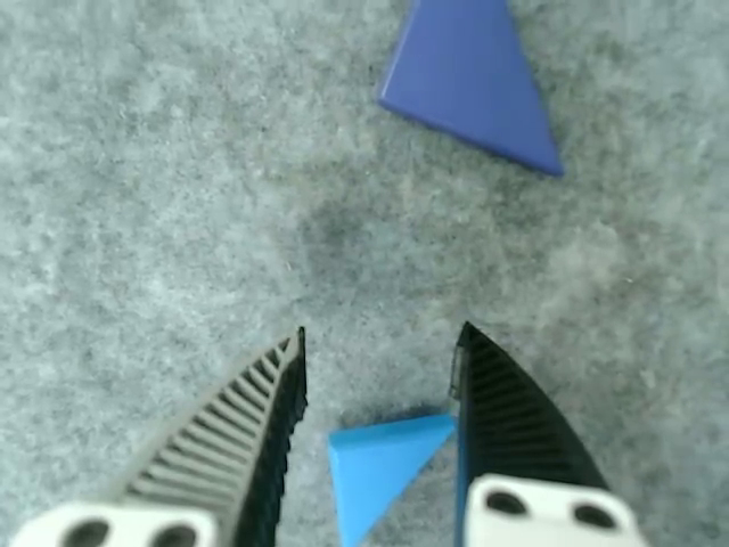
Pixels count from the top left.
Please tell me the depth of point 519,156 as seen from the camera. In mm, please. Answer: 124
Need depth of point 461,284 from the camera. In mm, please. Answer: 137
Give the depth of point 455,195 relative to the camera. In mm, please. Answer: 132
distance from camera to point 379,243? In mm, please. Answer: 135
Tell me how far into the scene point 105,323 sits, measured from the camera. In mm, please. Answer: 137
